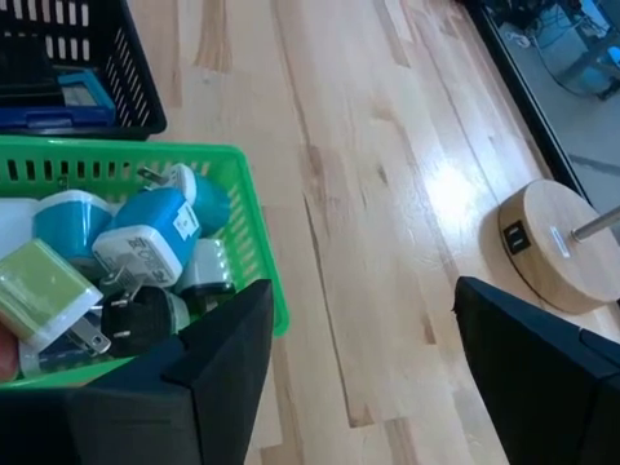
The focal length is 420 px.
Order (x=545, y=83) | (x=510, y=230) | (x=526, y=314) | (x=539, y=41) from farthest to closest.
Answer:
(x=539, y=41) > (x=545, y=83) > (x=510, y=230) > (x=526, y=314)

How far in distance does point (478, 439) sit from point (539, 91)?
3.113 meters

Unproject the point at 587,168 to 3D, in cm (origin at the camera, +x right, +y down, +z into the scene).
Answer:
(174.6, -40.3, 253.6)

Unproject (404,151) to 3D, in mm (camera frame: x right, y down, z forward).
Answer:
(93, -79, 407)

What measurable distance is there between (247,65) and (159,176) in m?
0.185

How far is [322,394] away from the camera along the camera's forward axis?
25.7cm

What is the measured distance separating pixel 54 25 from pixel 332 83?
0.761ft

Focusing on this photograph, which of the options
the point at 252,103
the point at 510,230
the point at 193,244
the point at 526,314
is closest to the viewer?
the point at 526,314

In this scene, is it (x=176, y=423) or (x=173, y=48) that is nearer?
(x=176, y=423)

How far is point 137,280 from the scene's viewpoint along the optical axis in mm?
193

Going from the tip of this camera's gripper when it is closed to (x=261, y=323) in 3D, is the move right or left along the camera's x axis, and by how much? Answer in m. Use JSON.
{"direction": "left", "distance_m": 0.027}

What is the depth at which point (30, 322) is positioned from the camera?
0.159 metres

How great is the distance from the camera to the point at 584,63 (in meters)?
2.970

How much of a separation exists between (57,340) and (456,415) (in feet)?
0.816

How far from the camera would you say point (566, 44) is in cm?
306.7

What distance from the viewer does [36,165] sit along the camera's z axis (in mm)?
208

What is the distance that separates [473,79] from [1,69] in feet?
1.670

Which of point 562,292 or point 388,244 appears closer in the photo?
point 388,244

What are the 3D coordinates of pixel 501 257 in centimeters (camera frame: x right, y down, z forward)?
(18.4, 2.4, 39.3)

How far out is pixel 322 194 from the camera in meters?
0.336

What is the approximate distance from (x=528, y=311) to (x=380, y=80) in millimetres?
412

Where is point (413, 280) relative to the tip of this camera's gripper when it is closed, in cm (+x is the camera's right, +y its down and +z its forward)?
(6.6, 2.1, 22.3)

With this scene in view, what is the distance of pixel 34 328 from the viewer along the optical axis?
0.159m

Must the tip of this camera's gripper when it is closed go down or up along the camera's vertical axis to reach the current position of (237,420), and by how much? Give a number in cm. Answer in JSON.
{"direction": "down", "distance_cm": 1.7}

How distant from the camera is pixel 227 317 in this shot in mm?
83

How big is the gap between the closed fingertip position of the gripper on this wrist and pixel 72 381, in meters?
0.124

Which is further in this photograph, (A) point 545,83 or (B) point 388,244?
(A) point 545,83
